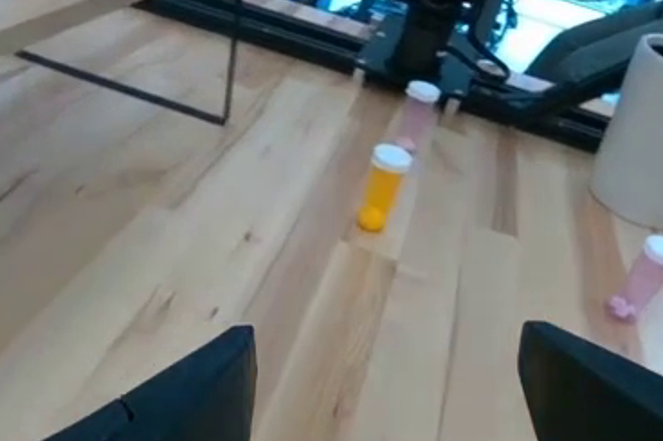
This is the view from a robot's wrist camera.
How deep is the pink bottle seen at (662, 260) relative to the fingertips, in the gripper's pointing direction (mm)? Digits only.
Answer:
262
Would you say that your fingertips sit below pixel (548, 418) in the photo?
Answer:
no
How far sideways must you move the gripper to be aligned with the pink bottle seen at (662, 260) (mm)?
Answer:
206 right
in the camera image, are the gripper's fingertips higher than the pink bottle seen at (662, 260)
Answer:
no
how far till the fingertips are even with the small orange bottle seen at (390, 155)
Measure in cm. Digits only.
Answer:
30.2
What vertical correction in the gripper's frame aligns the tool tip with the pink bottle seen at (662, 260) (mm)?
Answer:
83 down
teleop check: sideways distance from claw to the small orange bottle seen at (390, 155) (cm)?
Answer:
2.7 right
